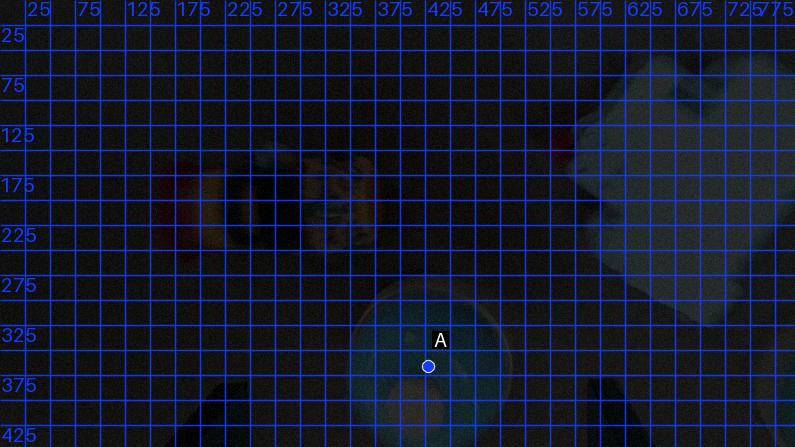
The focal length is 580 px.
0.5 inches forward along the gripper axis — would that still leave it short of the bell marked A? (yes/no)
Yes
